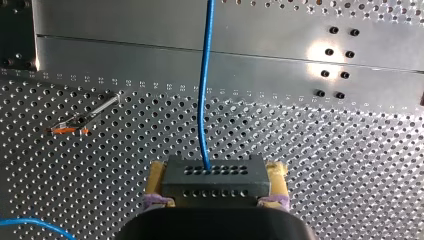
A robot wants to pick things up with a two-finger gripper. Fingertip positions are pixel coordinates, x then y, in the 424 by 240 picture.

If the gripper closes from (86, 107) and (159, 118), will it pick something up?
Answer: No

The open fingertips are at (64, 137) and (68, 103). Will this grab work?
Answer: Yes

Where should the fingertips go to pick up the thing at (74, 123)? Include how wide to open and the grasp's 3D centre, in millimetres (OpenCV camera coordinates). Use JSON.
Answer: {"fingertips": [[56, 120], [103, 123]], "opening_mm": 50, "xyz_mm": [-144, -7, 327]}

